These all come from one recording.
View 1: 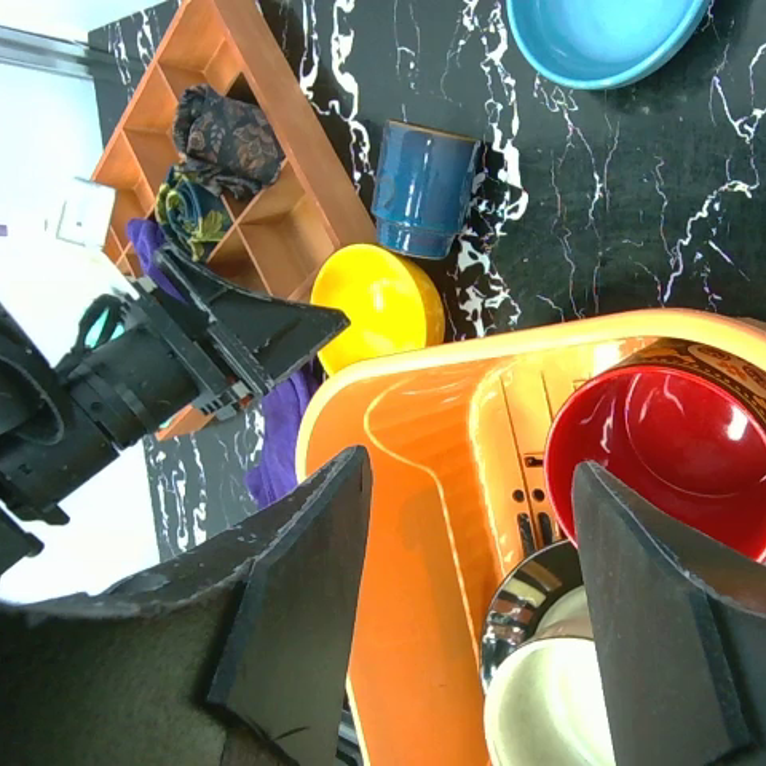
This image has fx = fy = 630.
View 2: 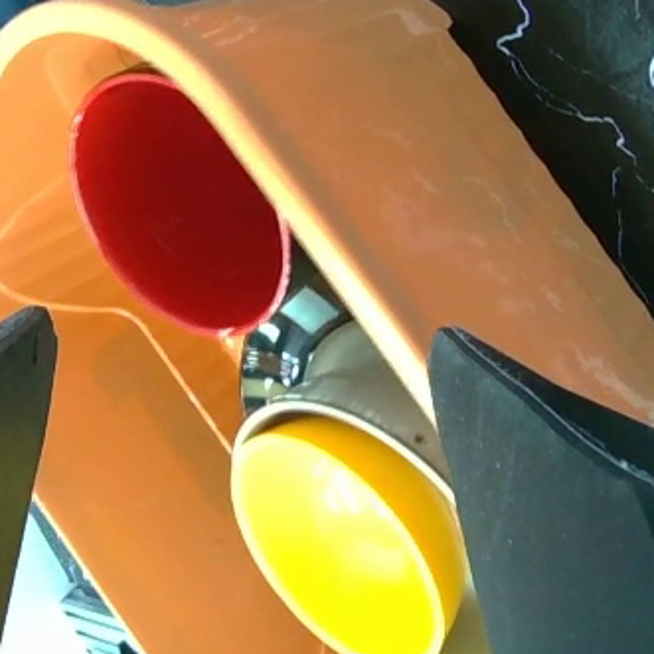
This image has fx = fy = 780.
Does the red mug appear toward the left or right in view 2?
Left.
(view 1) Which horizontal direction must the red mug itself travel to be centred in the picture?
Left.
